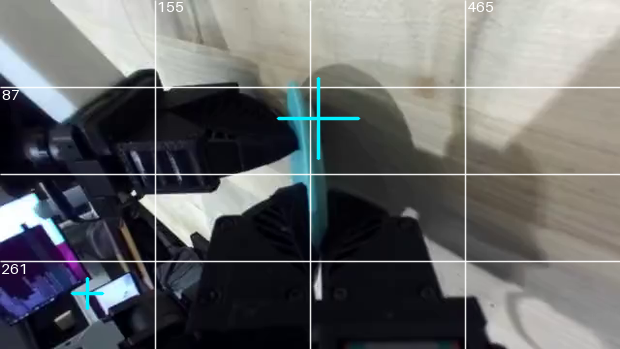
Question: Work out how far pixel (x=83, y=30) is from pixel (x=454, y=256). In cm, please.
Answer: Roughly 53.7 cm.

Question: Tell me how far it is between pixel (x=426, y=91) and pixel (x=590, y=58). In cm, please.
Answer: Roughly 6.2 cm.

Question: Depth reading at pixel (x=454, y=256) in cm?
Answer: Roughly 19.7 cm.

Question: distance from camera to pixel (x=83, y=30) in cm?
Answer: Roughly 47.9 cm.

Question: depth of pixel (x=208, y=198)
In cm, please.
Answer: Roughly 42.8 cm.

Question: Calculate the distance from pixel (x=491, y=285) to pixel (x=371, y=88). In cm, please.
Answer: Roughly 12.2 cm.

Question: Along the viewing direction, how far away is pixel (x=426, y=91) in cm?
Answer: Roughly 16.6 cm.

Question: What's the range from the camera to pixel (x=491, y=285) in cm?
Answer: Roughly 18.8 cm.

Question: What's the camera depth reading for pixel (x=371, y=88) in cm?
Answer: Roughly 18.7 cm.

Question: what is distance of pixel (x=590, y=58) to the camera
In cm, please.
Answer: Roughly 11.9 cm.

